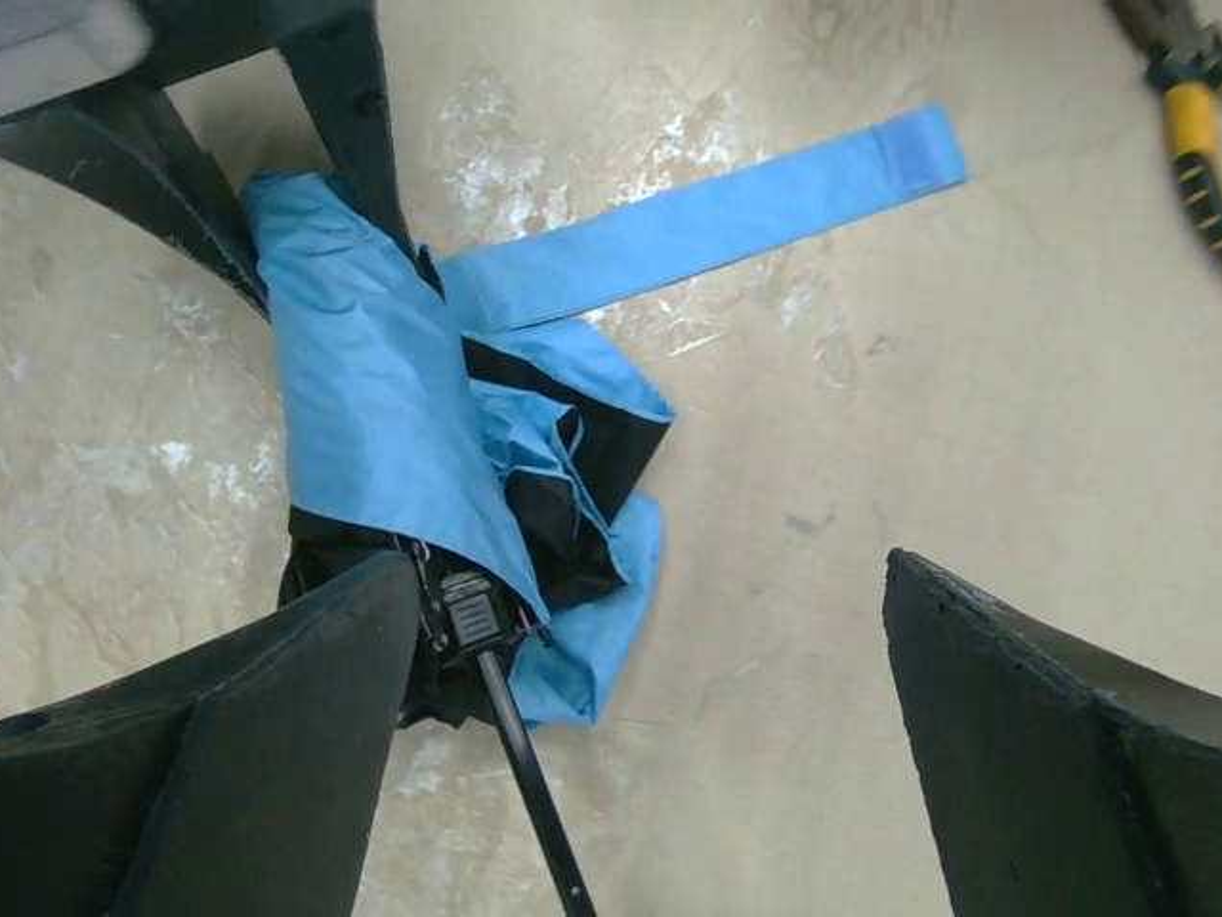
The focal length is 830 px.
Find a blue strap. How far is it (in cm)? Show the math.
Location: (527, 281)
Opposite edges: (691, 185), (717, 267)
Apparent size = √((717 - 691)² + (267 - 185)²) = 86 px
True size ≈ 3.1 cm
Depth = focal length × true size / apparent size = 830 × 3.1 / 86 = 29.9 cm
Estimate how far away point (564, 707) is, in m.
0.263
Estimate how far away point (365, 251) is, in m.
0.230
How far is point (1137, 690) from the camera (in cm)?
9.5
